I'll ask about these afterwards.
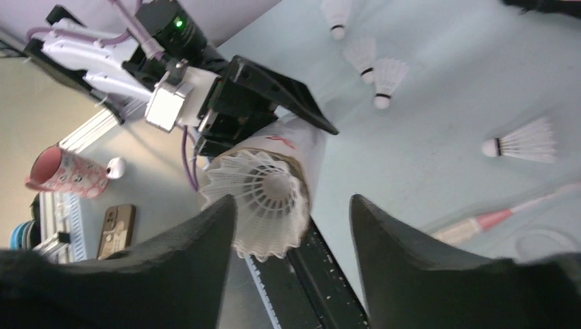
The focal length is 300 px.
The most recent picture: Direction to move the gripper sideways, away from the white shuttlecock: left.
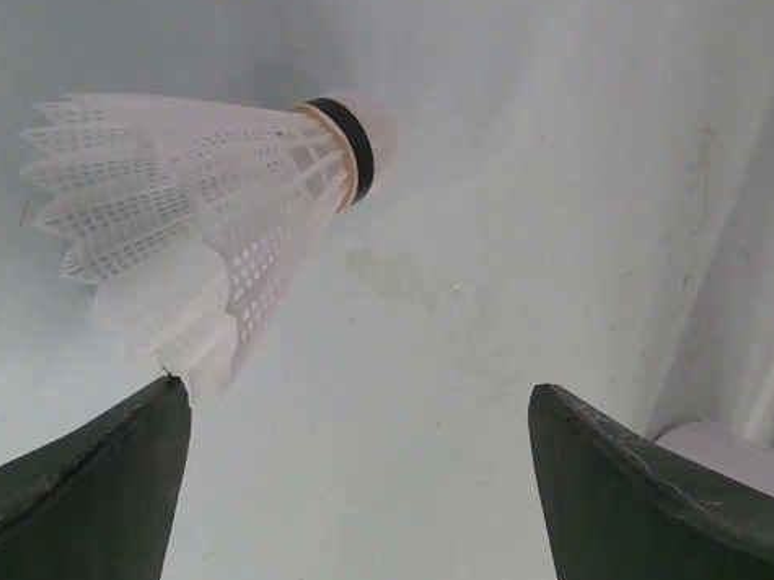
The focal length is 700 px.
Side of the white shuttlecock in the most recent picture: left.
